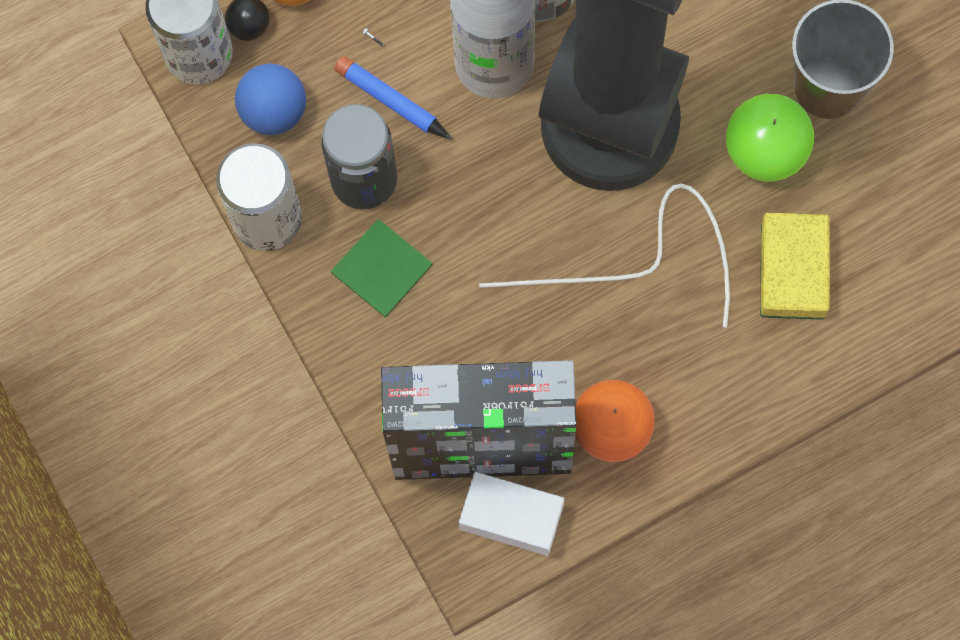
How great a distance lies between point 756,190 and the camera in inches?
85.92

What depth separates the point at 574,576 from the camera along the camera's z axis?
112.64 inches

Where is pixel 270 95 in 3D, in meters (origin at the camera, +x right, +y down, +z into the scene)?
(-0.193, -0.207, 2.145)

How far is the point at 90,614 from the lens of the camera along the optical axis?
250.4 centimetres

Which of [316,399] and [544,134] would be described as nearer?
[544,134]

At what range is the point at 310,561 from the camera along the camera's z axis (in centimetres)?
287.1

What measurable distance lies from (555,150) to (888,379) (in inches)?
14.64

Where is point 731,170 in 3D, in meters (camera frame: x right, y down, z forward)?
(0.236, -0.141, 2.188)

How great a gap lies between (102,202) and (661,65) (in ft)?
3.752

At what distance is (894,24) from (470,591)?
677 millimetres

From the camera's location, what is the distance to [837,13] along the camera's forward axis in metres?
2.137

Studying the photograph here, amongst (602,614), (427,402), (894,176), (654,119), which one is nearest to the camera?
(427,402)

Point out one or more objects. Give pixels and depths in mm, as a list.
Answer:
- sponge (794, 266): 2128 mm
- can (259, 196): 2060 mm

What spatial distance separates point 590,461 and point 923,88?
48.1 centimetres

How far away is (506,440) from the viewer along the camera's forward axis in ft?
6.451

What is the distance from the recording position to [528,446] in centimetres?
199.3

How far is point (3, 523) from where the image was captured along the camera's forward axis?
2175 millimetres

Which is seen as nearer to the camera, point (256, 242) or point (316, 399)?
point (256, 242)
